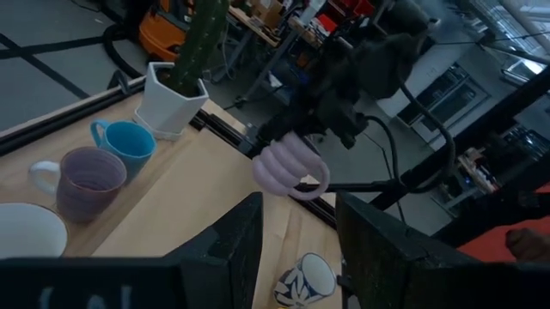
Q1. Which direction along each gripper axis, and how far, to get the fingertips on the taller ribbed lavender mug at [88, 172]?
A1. Left 30.8 cm, down 11.6 cm and forward 30.4 cm

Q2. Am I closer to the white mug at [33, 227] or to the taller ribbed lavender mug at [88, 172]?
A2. The white mug

